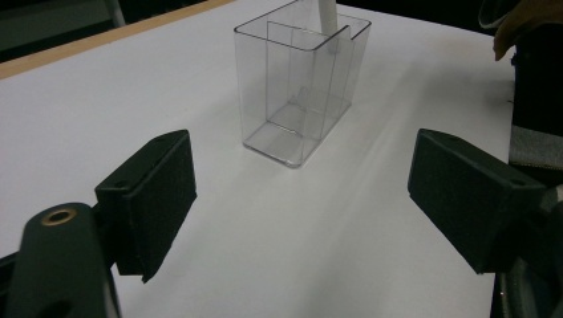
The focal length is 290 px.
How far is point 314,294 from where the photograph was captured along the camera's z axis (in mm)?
169

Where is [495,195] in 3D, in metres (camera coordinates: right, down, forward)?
(0.051, 0.009, 0.068)

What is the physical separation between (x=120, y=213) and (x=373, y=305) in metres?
0.15

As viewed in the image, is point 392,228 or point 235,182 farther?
point 235,182

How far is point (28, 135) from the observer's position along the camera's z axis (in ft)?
0.87

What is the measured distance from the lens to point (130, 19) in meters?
2.07

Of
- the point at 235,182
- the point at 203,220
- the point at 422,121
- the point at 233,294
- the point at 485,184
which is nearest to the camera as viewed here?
the point at 485,184

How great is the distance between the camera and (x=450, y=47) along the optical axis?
45.0 centimetres

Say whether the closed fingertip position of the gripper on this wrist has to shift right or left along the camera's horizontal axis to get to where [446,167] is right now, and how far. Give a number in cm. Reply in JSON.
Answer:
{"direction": "right", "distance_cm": 3.6}

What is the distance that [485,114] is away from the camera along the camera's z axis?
317 millimetres

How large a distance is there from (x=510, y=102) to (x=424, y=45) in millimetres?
165

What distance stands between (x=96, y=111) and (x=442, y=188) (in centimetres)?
32.4

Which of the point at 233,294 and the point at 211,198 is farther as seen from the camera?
the point at 211,198

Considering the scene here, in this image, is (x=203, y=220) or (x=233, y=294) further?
(x=203, y=220)

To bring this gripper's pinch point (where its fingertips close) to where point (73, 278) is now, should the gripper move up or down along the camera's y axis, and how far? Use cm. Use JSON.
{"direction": "down", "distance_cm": 1.9}

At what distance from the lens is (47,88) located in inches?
12.82

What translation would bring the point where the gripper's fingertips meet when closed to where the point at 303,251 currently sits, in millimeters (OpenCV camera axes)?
(4, 59, 78)

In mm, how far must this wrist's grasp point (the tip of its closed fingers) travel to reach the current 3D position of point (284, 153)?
131

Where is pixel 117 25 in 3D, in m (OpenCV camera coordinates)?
(-0.937, -0.763, 1.632)

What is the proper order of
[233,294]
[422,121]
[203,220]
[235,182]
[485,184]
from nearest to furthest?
[485,184] → [233,294] → [203,220] → [235,182] → [422,121]

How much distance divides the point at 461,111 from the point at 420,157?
0.930 ft

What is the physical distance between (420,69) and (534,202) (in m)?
0.37

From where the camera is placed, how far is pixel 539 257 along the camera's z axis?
6.3cm

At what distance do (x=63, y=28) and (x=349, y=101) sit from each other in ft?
5.96

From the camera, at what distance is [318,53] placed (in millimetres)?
180

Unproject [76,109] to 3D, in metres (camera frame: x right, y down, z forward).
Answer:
(-0.214, -0.052, 0.298)

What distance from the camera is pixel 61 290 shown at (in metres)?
0.05
